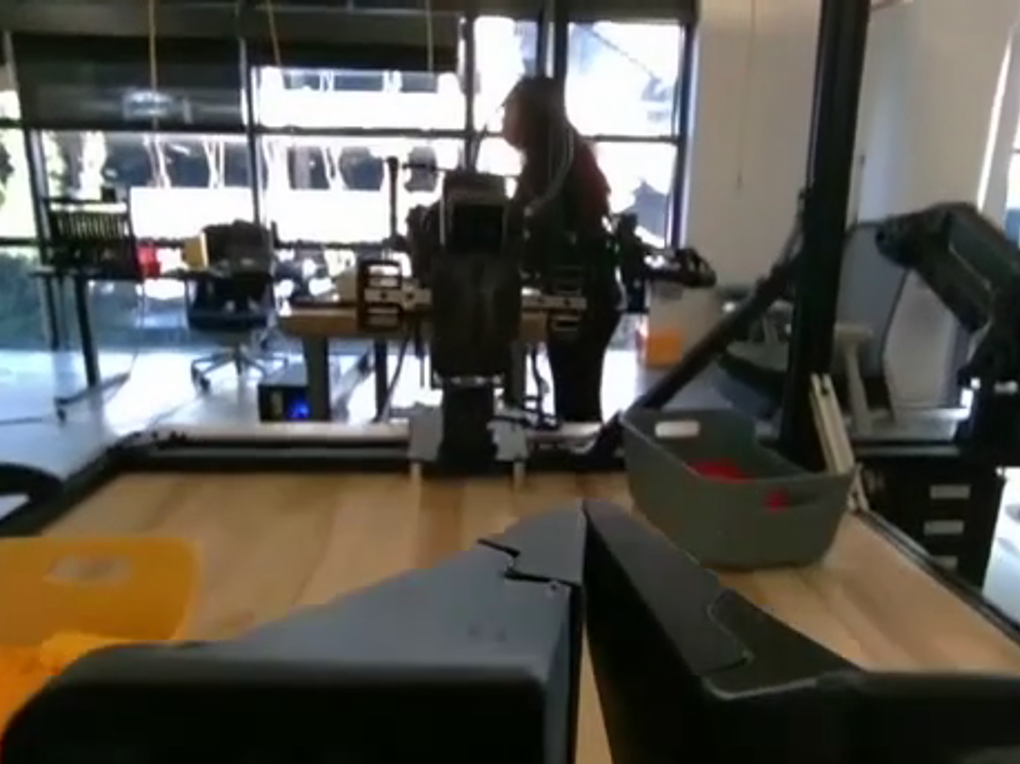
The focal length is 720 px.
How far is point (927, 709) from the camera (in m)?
0.04
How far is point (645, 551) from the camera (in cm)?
8.4
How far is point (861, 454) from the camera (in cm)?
78.7
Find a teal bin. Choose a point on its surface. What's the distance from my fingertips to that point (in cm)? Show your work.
Where the fingertips would meet: at (578, 532), depth ≈ 11.0 cm
Teal bin: at (750, 511), depth ≈ 53.0 cm
Ahead = object depth - fingertip depth = 53.0 - 11.0 = 42.0 cm
Right of the fingertips ≈ 16.6 cm
Down from the fingertips ≈ 5.9 cm
Total distance = sqrt(ahead^2 + right^2 + down^2) = sqrt(42.0^2 + 16.6^2 + 5.9^2) = 45.5 cm
